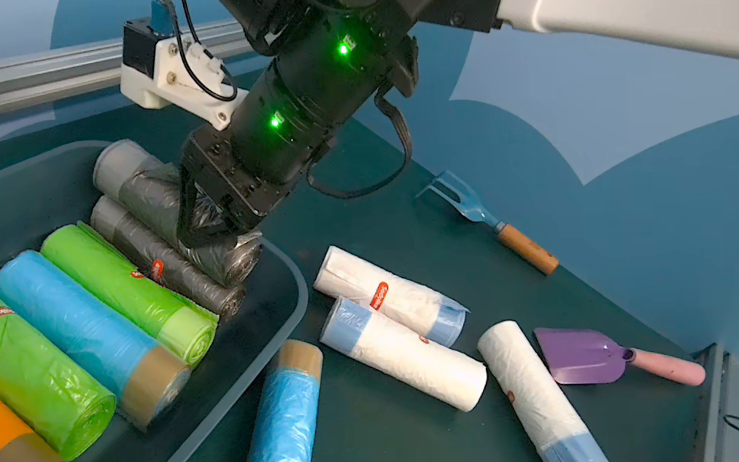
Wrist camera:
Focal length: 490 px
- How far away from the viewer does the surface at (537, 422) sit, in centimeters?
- Estimated at 44.6 centimeters.
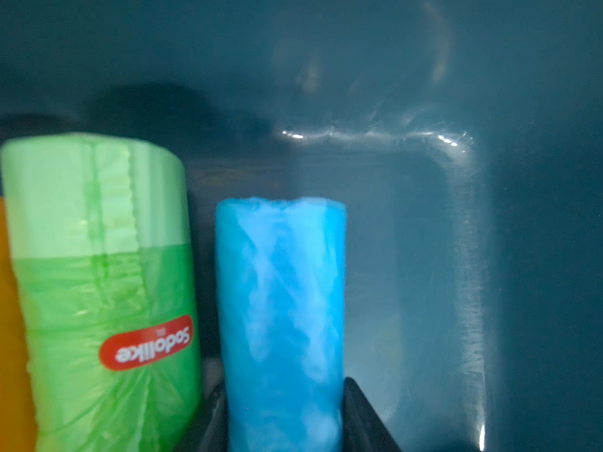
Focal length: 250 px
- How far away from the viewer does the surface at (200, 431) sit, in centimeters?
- Estimated at 6.4 centimeters.
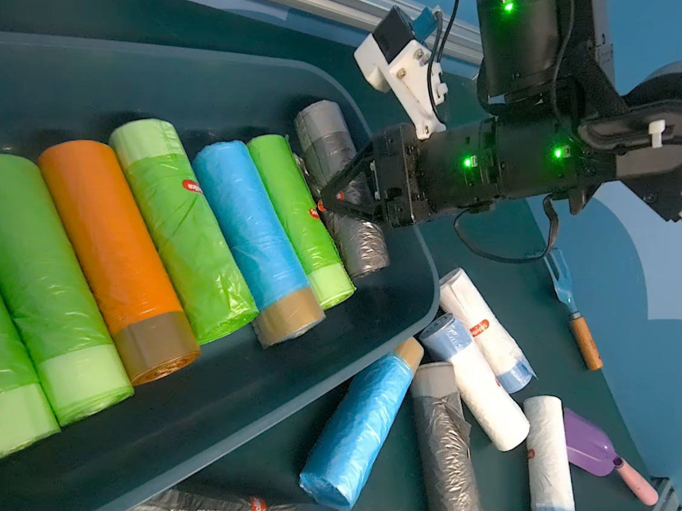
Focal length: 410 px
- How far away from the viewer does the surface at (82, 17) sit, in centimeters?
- Estimated at 35.8 centimeters.
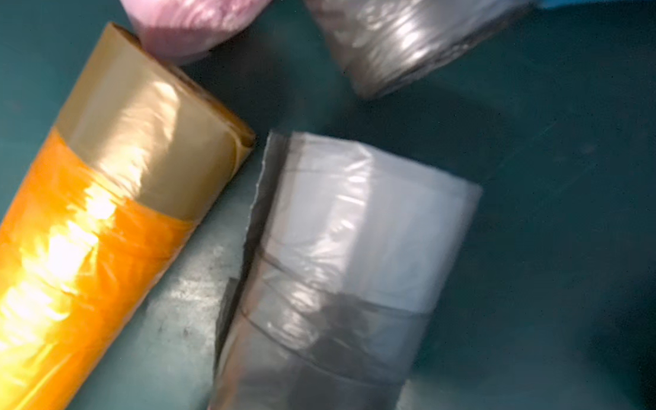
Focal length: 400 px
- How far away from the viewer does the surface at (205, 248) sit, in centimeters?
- Estimated at 12.9 centimeters.
